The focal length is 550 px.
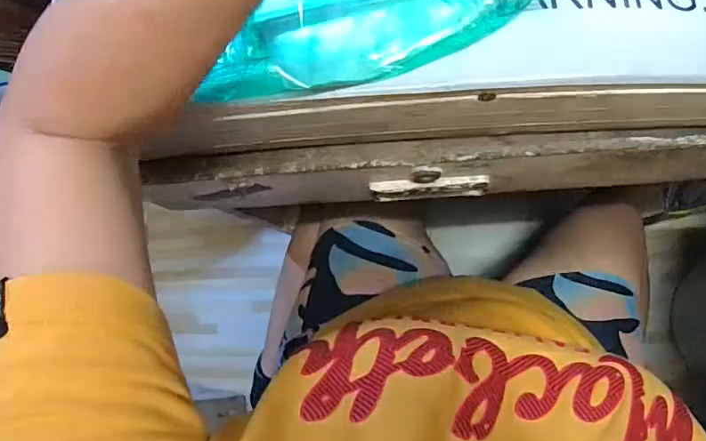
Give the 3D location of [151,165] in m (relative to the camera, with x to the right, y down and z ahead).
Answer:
(-0.151, -0.039, 0.385)

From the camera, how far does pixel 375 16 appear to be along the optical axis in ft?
0.866

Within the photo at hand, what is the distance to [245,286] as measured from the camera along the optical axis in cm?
107.1

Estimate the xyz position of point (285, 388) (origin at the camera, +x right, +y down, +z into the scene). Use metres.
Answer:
(-0.034, 0.080, 0.252)

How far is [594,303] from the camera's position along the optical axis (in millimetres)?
549

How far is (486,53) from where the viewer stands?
10.28 inches

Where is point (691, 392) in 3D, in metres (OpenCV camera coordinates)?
(0.638, 0.348, 0.872)

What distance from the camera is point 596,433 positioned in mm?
237

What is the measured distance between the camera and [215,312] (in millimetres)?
1081

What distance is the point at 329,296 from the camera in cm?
59.2

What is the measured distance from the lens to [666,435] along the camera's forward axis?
0.234 metres

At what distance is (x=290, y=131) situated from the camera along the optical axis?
0.328 metres
